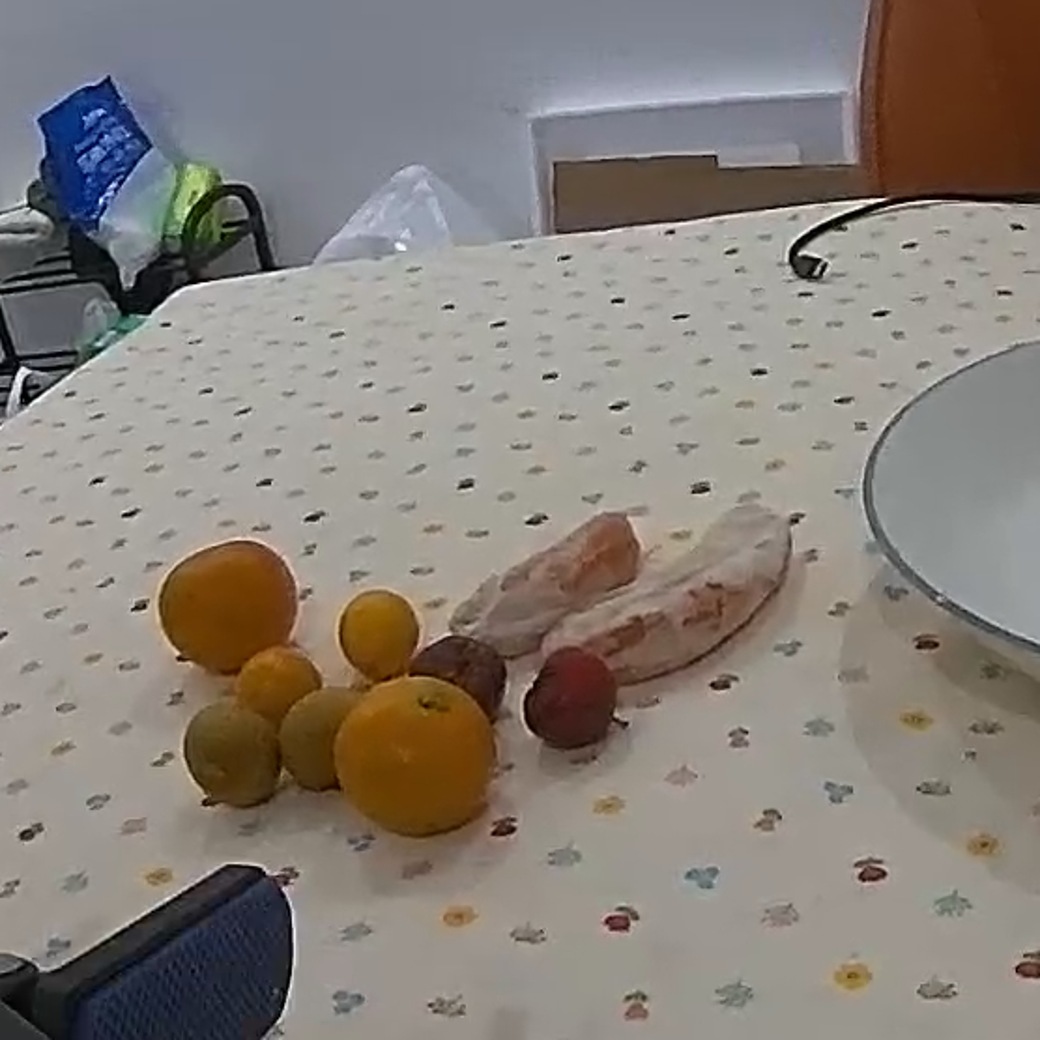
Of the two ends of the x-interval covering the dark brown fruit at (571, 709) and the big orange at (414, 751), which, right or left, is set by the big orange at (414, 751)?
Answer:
left
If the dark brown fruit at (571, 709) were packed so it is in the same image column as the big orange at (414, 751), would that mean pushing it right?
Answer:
no
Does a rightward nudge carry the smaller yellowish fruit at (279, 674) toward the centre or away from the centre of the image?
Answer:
toward the centre
